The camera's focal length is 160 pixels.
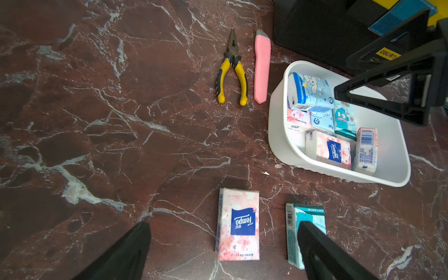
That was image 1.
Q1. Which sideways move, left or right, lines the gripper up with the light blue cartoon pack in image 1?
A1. right

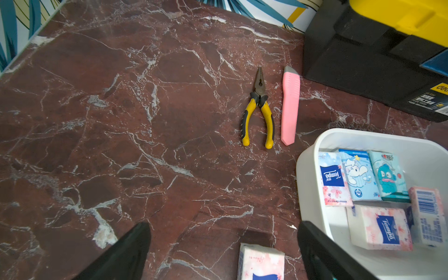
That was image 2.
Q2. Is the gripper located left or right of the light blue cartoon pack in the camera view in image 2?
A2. left

